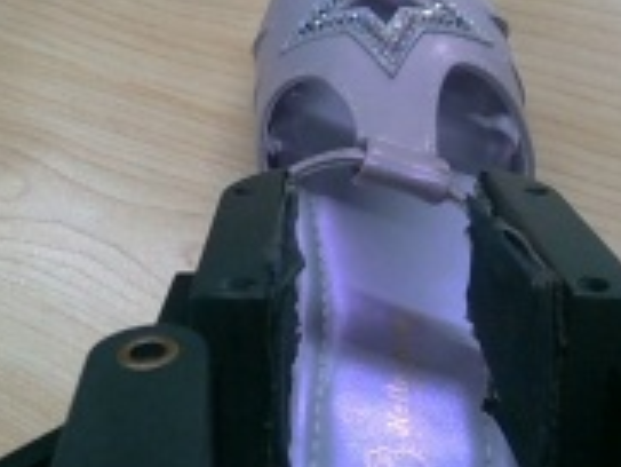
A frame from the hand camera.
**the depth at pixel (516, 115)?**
171mm

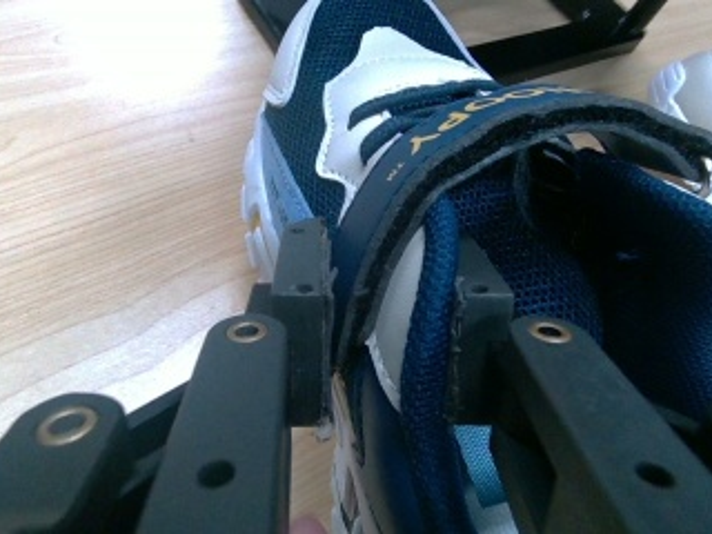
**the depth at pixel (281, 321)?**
83mm

